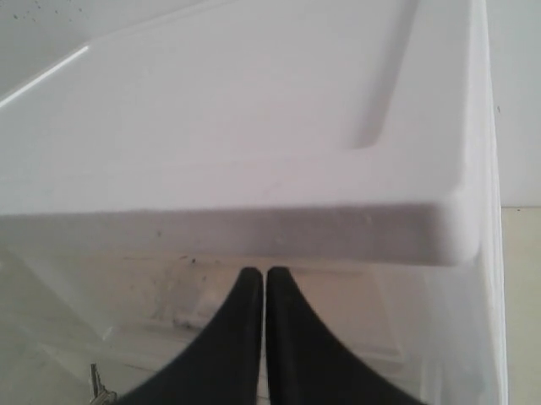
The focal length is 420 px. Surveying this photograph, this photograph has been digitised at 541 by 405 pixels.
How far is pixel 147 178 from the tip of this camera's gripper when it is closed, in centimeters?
4.9

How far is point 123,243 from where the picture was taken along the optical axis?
0.126m

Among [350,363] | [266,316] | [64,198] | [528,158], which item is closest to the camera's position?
[350,363]

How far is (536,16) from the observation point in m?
0.277

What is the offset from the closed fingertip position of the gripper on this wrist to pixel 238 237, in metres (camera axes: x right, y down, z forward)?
(-0.007, -0.019, -0.018)

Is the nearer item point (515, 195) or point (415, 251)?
point (415, 251)

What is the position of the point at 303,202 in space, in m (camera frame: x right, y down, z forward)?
(0.007, 0.004, 0.087)

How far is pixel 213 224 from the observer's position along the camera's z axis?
4.07 inches

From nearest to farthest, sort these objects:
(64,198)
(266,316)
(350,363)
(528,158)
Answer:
(350,363)
(266,316)
(64,198)
(528,158)

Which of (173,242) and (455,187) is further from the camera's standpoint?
(173,242)

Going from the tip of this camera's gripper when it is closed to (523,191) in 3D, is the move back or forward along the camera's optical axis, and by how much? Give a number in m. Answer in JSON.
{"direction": "forward", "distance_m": 0.236}

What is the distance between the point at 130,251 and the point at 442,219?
91 millimetres

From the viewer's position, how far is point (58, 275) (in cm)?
18.9

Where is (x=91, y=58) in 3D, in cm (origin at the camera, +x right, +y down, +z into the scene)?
(-16.3, -11.6, 38.6)

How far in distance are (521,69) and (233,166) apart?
0.914 ft

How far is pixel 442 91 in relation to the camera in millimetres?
103

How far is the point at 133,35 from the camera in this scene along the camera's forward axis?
1.333 ft

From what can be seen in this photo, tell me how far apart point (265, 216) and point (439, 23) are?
9.5 centimetres

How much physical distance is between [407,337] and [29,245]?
136mm

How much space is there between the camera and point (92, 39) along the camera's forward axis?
0.447 metres

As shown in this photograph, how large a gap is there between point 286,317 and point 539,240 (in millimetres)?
306

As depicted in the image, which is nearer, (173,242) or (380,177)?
(380,177)

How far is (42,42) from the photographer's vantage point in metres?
0.472

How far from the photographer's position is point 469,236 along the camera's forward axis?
8.0 cm

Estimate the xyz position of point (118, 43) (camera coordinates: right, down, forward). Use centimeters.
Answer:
(-14.3, -13.4, 39.9)

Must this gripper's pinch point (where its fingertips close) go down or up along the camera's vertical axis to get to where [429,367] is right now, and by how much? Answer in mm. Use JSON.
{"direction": "down", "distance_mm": 30}

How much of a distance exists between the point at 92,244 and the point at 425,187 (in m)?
0.103
